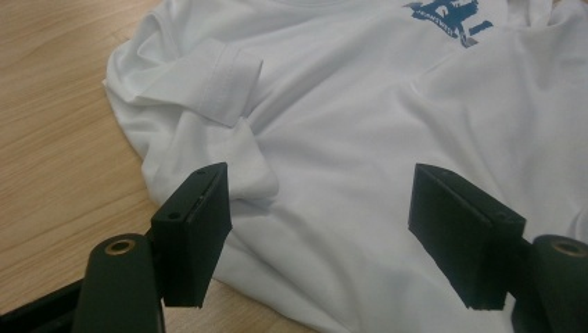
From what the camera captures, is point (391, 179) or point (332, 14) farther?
point (332, 14)

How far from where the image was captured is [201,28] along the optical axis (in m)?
0.207

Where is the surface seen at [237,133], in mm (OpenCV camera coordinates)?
(-27, -16, 146)

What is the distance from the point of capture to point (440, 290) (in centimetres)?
12.2

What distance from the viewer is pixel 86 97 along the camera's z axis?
0.170m

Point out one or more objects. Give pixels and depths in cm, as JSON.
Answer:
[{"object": "cloth", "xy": [333, 139], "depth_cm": 16.3}]

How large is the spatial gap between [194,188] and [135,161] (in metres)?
0.082

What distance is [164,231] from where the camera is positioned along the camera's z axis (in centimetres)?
7.0

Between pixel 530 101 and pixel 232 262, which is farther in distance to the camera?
pixel 530 101

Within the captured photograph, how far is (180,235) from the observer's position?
2.76 inches

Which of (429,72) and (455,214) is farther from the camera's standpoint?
(429,72)

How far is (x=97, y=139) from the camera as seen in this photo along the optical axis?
6.13 inches

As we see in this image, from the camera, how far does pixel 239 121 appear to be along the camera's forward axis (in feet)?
0.491

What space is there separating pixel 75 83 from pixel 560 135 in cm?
28.4

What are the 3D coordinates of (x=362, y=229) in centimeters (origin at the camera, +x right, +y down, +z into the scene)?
(3.1, 2.9, 13.7)

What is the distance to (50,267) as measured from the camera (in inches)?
4.81

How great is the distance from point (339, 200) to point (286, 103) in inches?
2.61

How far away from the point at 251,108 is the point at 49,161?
0.342 feet
